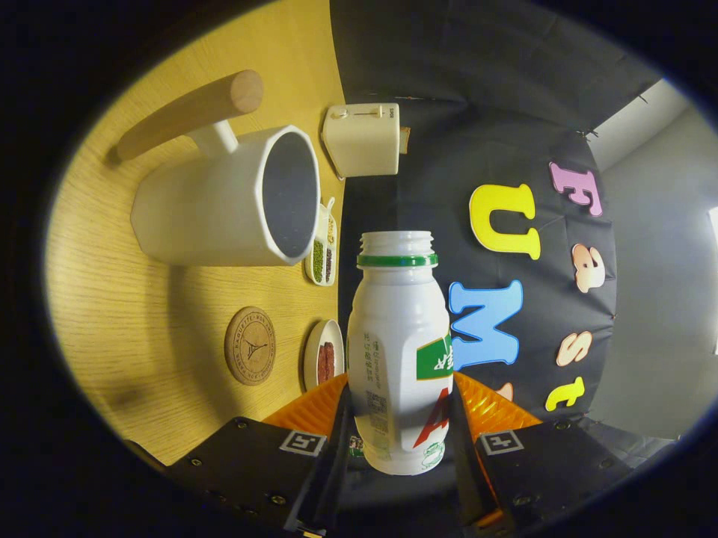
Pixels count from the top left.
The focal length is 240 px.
The direct distance between the white plastic bottle near (399, 336) and the cream toaster near (361, 138) works out to 46.4 centimetres.
From where the picture was taken, the white plastic bottle near (399, 336) is about 9.2 centimetres away.
distance from the spot at (351, 111) to the spot at (305, 116) is roughly 9.9 centimetres
The extra depth of the spot at (492, 291) over the cream toaster near (361, 138) is 27.0 centimetres.
The real-world distance between the round wooden coaster near (250, 344) and the spot at (390, 382) is approximately 19.0 centimetres.
The actual distance between the spot at (517, 211) and the spot at (492, 291) is close to 32.7 centimetres.
Comparing how far the spot at (390, 382) and the round wooden coaster near (250, 344) are from the camera, the farther is the round wooden coaster near (250, 344).
